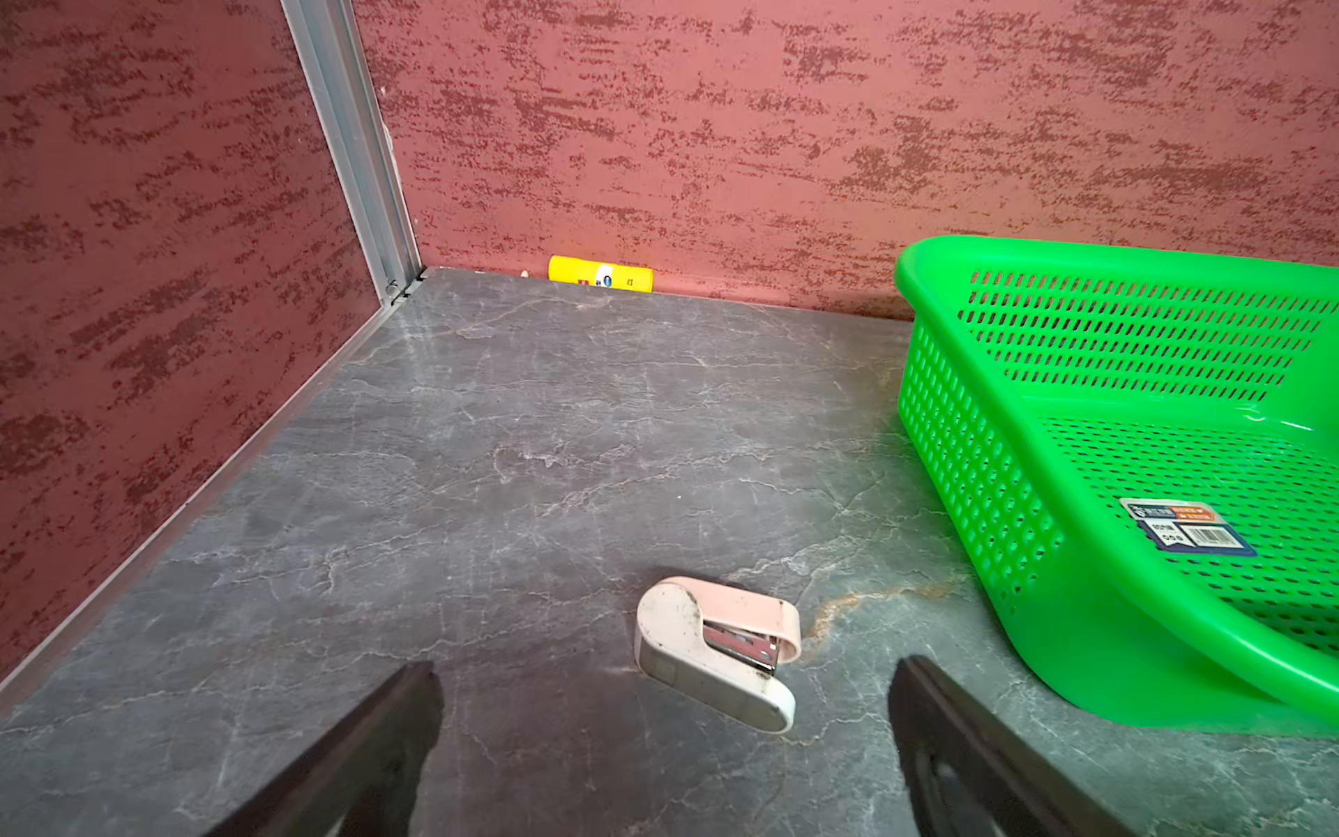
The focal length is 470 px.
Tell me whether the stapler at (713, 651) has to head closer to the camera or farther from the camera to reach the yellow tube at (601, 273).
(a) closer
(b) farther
(b) farther

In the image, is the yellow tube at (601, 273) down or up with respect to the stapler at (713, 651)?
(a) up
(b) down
(a) up

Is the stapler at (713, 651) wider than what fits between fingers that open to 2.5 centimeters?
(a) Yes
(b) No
(a) Yes

